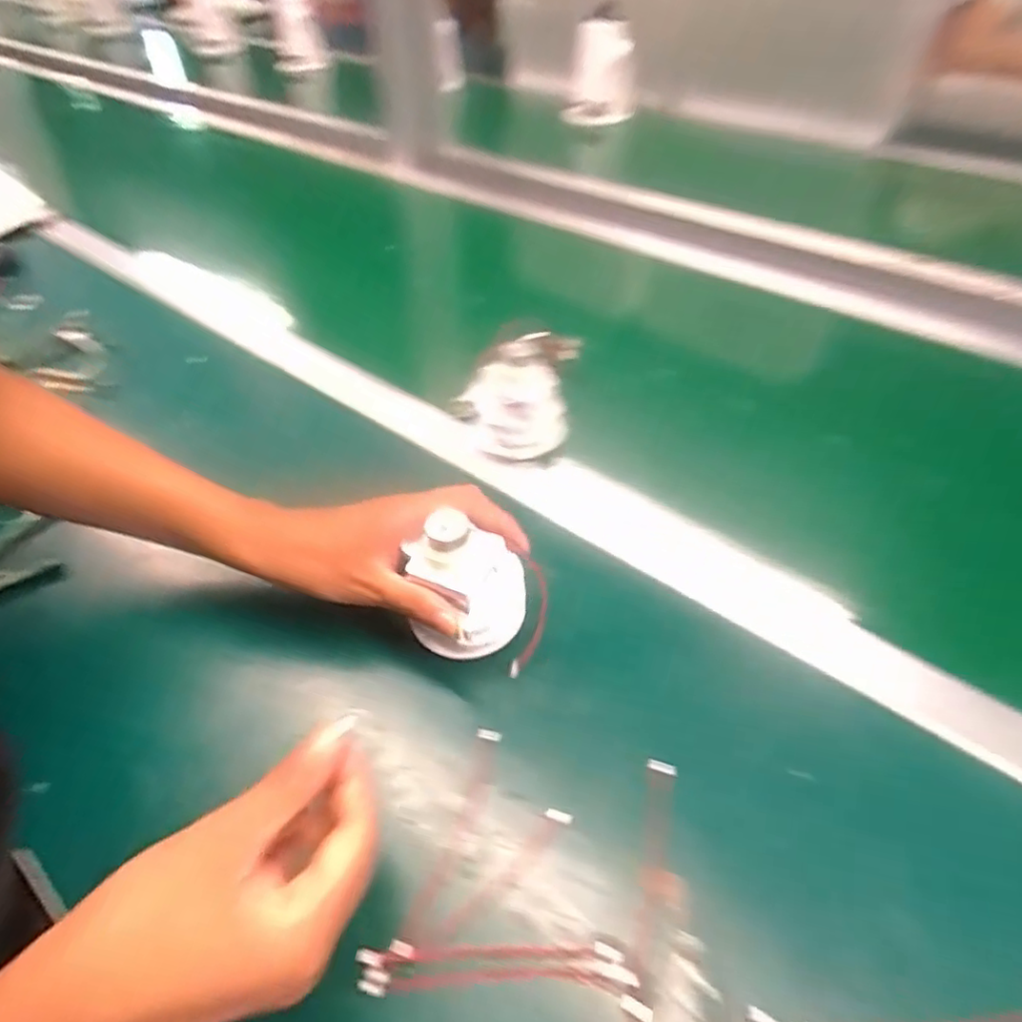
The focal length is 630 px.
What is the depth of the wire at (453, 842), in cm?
30.9
